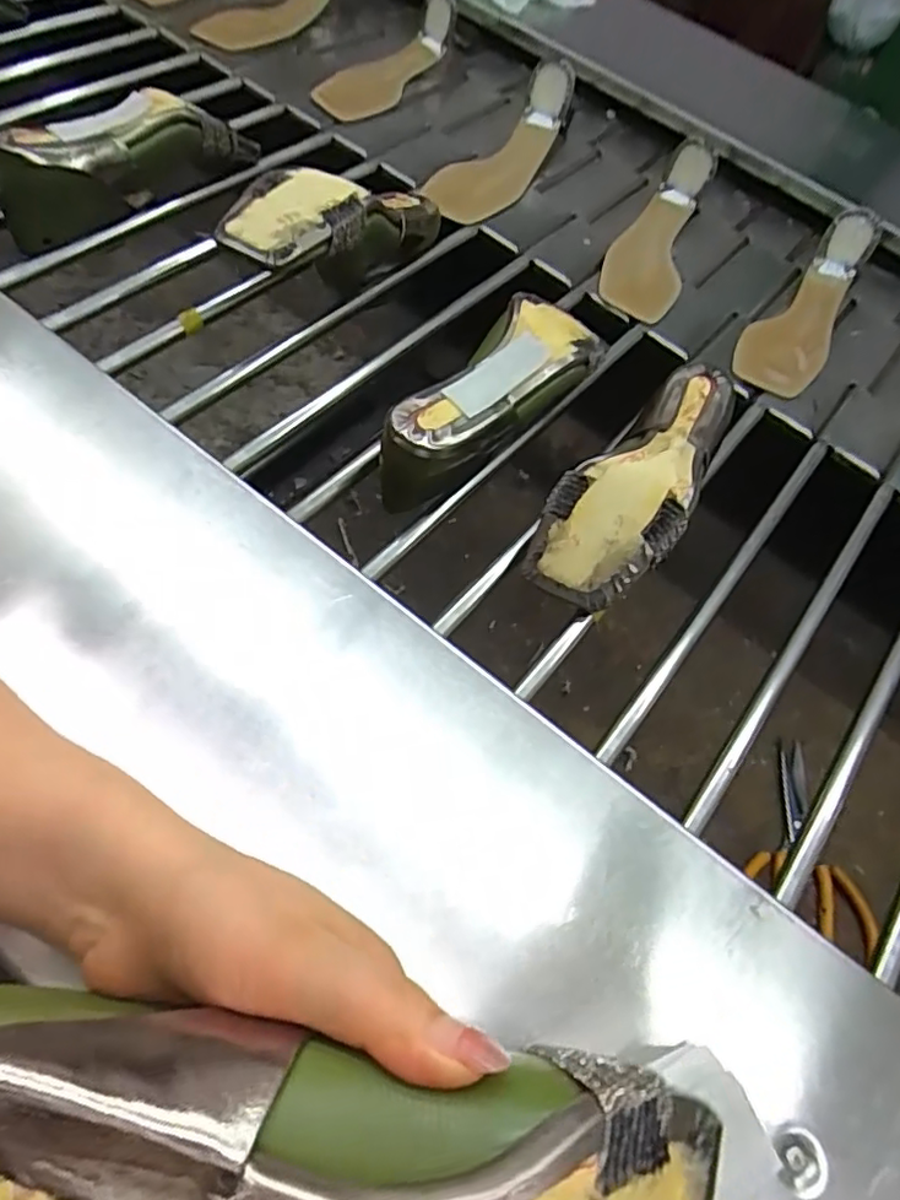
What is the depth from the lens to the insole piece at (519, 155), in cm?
70.4
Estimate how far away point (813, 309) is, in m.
0.63
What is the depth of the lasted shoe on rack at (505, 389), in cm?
51.6
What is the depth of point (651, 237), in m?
0.65
